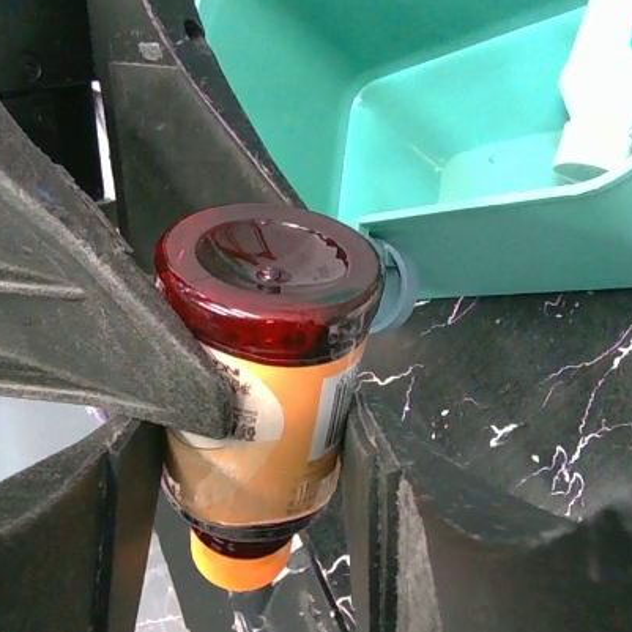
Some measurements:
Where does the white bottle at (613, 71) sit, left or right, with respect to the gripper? right
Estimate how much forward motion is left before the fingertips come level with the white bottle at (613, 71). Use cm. 14.8 cm
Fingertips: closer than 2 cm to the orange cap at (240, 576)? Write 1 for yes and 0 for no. 0
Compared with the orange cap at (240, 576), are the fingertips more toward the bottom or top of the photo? top
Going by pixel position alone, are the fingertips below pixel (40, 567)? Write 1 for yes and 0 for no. 0
